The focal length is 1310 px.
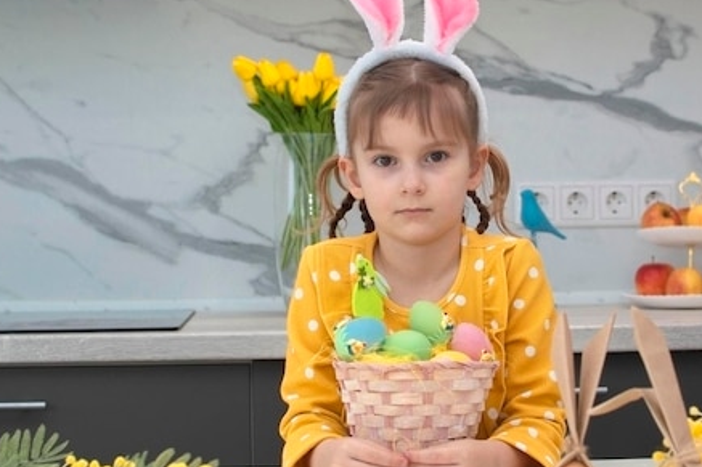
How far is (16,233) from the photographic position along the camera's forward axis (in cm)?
264

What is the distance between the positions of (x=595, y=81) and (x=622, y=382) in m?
0.79

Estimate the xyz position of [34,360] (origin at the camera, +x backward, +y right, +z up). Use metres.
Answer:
(-2.06, -0.50, -0.20)

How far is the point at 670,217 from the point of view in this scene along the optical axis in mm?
2540

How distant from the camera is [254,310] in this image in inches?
104

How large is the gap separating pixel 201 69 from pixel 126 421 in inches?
33.0

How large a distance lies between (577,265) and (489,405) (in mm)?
1340

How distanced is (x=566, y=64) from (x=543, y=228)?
36 centimetres

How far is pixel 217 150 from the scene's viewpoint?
2.63 metres

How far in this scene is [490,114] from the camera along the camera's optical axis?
8.69 feet

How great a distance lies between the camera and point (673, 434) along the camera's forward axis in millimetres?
840

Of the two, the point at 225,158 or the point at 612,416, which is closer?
the point at 612,416

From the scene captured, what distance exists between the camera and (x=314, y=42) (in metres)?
2.64

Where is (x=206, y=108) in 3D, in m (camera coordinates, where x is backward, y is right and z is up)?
(-2.63, -0.29, 0.25)

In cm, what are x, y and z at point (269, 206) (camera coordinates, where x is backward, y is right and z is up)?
(-264, -16, 5)

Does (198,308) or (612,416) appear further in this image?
(198,308)

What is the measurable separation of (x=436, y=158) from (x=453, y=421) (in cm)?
31

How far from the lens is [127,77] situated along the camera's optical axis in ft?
8.64

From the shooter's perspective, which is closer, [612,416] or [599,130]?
[612,416]

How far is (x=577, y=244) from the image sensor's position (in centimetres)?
267

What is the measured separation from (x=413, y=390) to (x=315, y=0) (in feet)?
5.56
